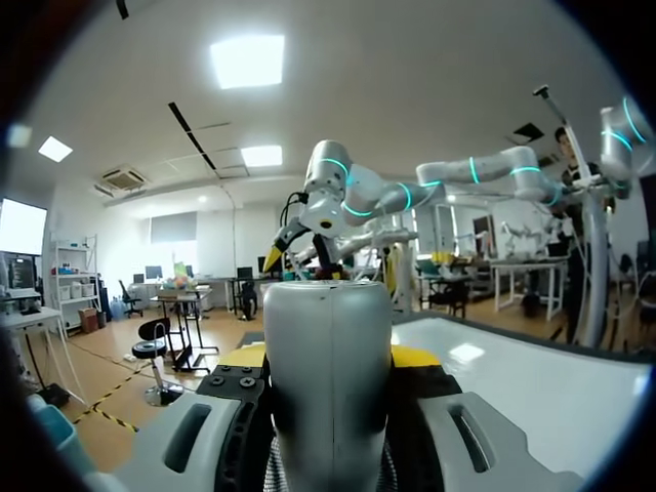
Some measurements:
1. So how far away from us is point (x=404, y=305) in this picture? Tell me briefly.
Point (x=404, y=305) appears at a camera distance of 2.220 metres.
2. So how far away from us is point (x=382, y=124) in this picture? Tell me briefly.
Point (x=382, y=124) appears at a camera distance of 2.368 metres.
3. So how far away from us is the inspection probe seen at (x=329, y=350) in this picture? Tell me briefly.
The inspection probe seen at (x=329, y=350) appears at a camera distance of 0.067 metres.
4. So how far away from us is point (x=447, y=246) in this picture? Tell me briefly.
Point (x=447, y=246) appears at a camera distance of 4.506 metres.
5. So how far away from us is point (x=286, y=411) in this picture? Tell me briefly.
Point (x=286, y=411) appears at a camera distance of 0.069 metres.
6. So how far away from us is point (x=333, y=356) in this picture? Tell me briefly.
Point (x=333, y=356) appears at a camera distance of 0.067 metres.
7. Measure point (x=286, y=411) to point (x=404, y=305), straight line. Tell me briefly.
The distance separating point (x=286, y=411) and point (x=404, y=305) is roughly 2.346 metres.
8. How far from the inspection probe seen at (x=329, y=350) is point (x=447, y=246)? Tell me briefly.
The 3D distance between point (x=447, y=246) and the inspection probe seen at (x=329, y=350) comes to 5.162 metres.
